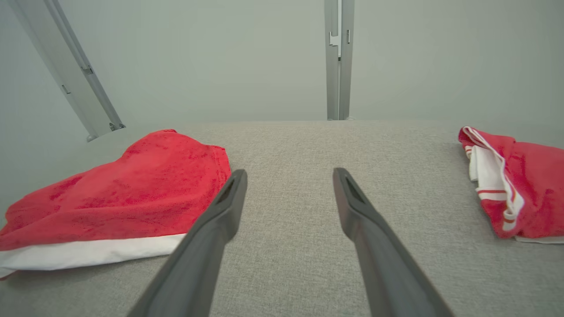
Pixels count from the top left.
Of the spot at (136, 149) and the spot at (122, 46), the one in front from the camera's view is the spot at (136, 149).
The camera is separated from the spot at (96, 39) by 80 centimetres.
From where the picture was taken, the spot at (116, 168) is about 28 centimetres away.
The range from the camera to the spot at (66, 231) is 22 centimetres.
